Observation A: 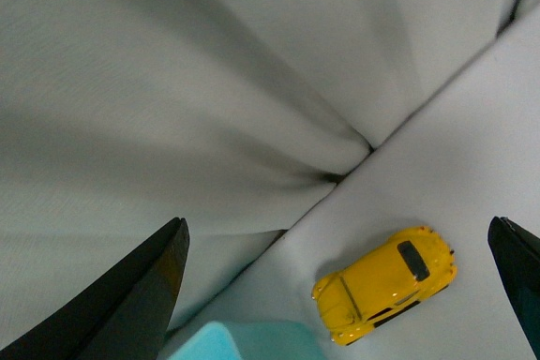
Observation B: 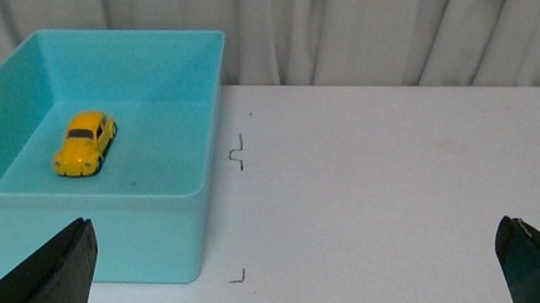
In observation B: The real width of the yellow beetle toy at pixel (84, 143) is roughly 46 mm.
